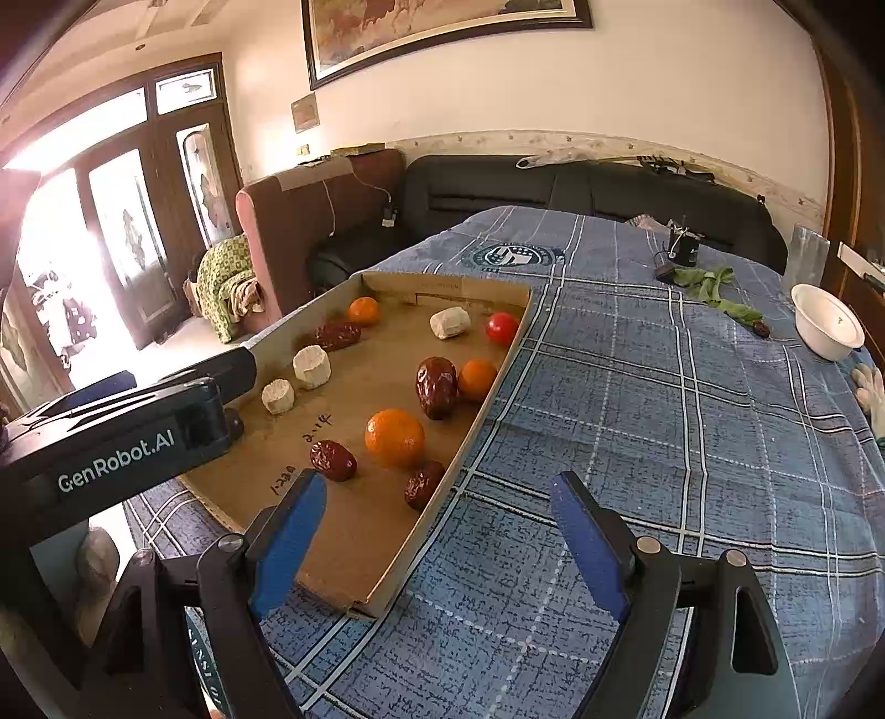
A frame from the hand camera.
Prompt: With the origin at the small orange at [477, 379] and x increasing to the left in the image, is the red date at [333, 460]'s x coordinate positive or negative?
Response: positive

Prompt: If the gripper were directly over the small orange at [477, 379] but should be over the red date at [333, 460], which way should it shift to correct the error, left or right?
Response: left

